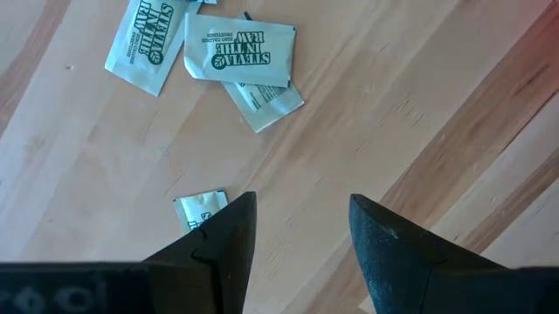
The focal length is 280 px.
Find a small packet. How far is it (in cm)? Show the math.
Position in the image: (199, 209)
Opposite edges: (178, 216), (227, 199)
Apparent span = √((227 − 178)² + (216 − 199)²) = 52 px
Physical span ≈ 3.6 cm
Distance from the camera = focal length × physical span ÷ apparent span = 280 × 3.6 ÷ 52 = 19.4 cm
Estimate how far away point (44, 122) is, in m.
0.175
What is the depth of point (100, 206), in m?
0.190
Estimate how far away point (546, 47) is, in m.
0.170
